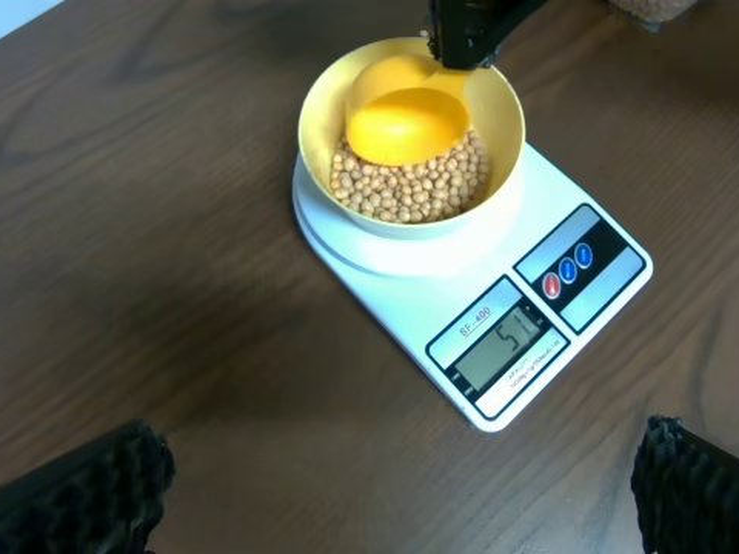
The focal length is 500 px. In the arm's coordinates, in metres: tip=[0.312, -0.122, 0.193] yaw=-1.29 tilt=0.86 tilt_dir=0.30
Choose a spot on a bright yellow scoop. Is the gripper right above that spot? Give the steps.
Bright yellow scoop: at (402, 123)
Spot straight below the gripper: (409, 478)
Offset right in the picture ≈ -0.004 m
Offset up in the picture ≈ 0.170 m
Picture right, in the arm's axes = (cos(yaw), sin(yaw)) = (cos(-1.29), sin(-1.29)) = (0.277, -0.961)
Picture up, in the arm's axes = (-sin(yaw), cos(yaw)) = (0.961, 0.277)
Move = offset right * picture right + offset up * picture up = -0.004 * (0.277, -0.961) + 0.170 * (0.961, 0.277) = (0.162, 0.051) m
New position = tip + move = (0.312, -0.122) + (0.162, 0.051) = (0.474, -0.071) m
Distance to move = sqrt(0.162^2 + 0.051^2) = 0.170 m
Lined up (within 0.02 m)? 0.170 >= 0.02, so no
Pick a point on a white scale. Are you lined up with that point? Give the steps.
White scale: at (541, 308)
Spot straight below the gripper: (409, 478)
Offset right in the picture ≈ 0.077 m
Offset up in the picture ≈ 0.093 m
Picture right, in the arm's axes = (cos(yaw), sin(yaw)) = (cos(-1.29), sin(-1.29)) = (0.277, -0.961)
Picture up, in the arm's axes = (-sin(yaw), cos(yaw)) = (0.961, 0.277)
Move = offset right * picture right + offset up * picture up = 0.077 * (0.277, -0.961) + 0.093 * (0.961, 0.277) = (0.111, -0.048) m
New position = tip + move = (0.312, -0.122) + (0.111, -0.048) = (0.423, -0.170) m
Distance to move = sqrt(0.111^2 + (-0.048)^2) = 0.121 m
Lined up (within 0.02 m)? 0.121 >= 0.02, so no
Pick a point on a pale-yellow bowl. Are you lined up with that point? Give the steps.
Pale-yellow bowl: at (501, 116)
Spot straight below the gripper: (409, 478)
Offset right in the picture ≈ 0.051 m
Offset up in the picture ≈ 0.190 m
Picture right, in the arm's axes = (cos(yaw), sin(yaw)) = (cos(-1.29), sin(-1.29)) = (0.277, -0.961)
Picture up, in the arm's axes = (-sin(yaw), cos(yaw)) = (0.961, 0.277)
Move = offset right * picture right + offset up * picture up = 0.051 * (0.277, -0.961) + 0.190 * (0.961, 0.277) = (0.197, 0.004) m
New position = tip + move = (0.312, -0.122) + (0.197, 0.004) = (0.509, -0.118) m
Distance to move = sqrt(0.197^2 + 0.004^2) = 0.197 m
Lined up (within 0.02 m)? 0.197 >= 0.02, so no
